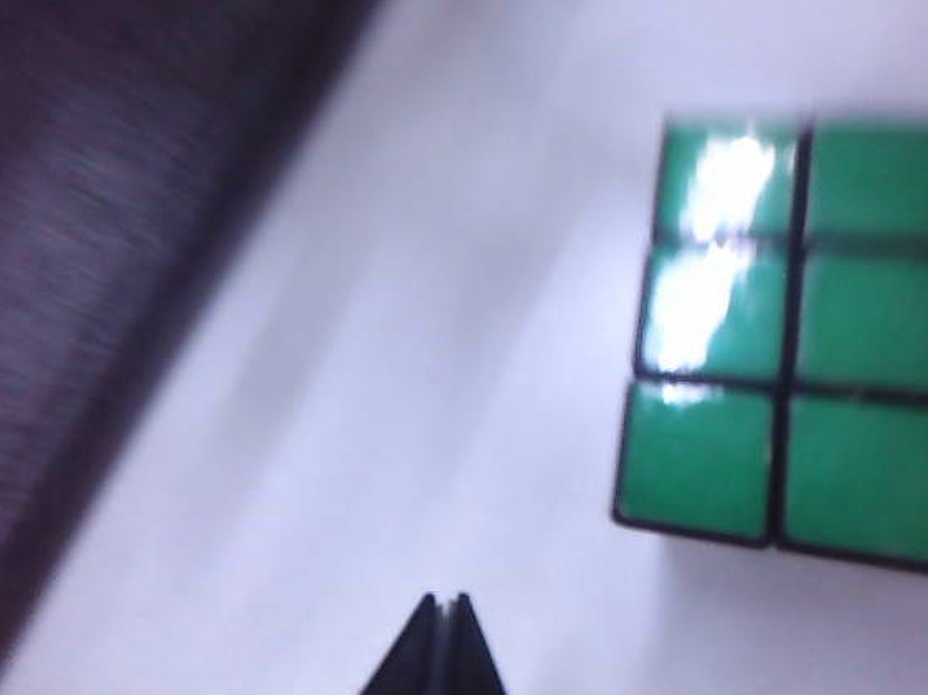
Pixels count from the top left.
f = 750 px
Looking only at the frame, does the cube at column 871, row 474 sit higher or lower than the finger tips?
higher

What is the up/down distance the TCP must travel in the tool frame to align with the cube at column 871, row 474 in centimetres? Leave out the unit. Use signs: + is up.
2

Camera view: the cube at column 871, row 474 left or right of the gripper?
right

